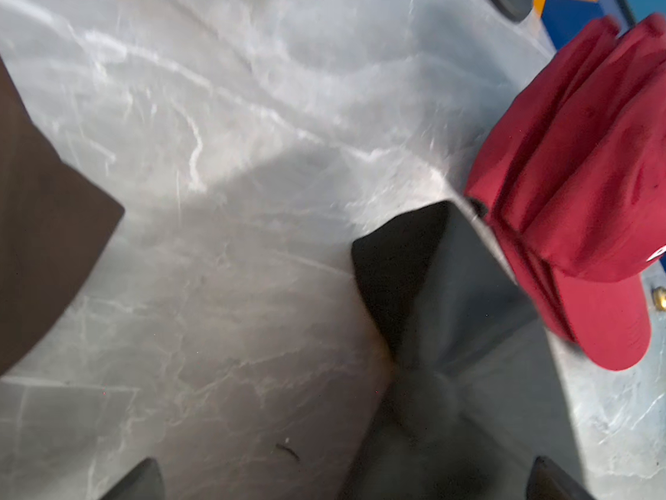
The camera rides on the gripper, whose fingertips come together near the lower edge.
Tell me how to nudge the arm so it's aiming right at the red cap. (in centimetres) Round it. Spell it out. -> right: sixteen centimetres / up: two centimetres
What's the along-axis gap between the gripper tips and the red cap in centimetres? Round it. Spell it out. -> nineteen centimetres
